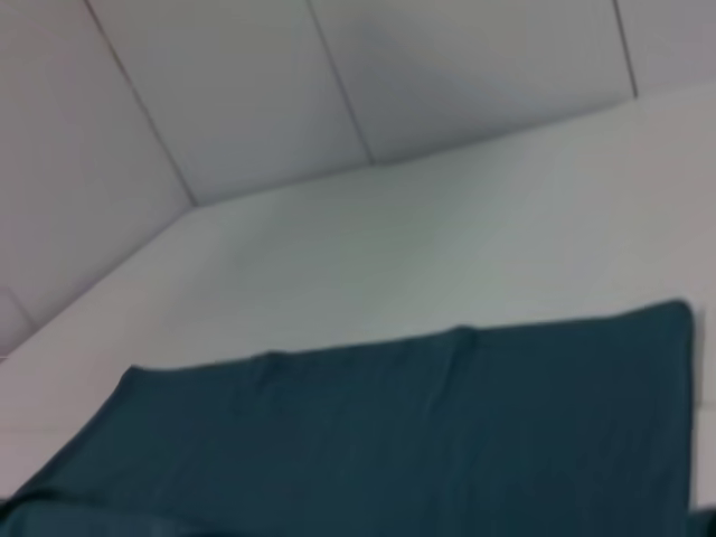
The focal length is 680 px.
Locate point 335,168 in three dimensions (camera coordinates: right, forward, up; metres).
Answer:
(-0.047, 1.063, 0.161)

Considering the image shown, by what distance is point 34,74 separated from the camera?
995 millimetres

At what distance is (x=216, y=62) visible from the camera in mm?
1040

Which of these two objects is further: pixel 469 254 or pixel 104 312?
pixel 104 312

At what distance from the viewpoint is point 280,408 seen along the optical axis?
53.6cm

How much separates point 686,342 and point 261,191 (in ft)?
2.737

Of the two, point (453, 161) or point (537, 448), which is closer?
point (537, 448)

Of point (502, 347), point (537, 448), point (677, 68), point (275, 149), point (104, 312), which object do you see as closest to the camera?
point (537, 448)

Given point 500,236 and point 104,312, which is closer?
point 500,236

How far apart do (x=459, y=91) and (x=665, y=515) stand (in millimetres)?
695

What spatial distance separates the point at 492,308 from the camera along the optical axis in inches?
21.59

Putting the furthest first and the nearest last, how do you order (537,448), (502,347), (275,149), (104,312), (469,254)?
(275,149) → (104,312) → (469,254) → (502,347) → (537,448)

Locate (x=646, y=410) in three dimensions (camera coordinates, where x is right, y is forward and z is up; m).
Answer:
(0.159, 0.388, -0.079)

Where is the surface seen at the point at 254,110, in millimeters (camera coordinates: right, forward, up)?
(-173, 1060, 251)

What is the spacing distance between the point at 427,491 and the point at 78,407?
1.414 ft

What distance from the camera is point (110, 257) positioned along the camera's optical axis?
42.12 inches

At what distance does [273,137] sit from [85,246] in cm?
33.2

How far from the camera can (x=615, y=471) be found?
1.168 feet

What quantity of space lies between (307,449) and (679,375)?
0.246 m

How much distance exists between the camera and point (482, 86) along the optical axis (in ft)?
2.961

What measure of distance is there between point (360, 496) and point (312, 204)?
2.030 feet

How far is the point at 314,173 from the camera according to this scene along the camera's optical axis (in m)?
1.083

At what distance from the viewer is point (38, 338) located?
0.923 meters
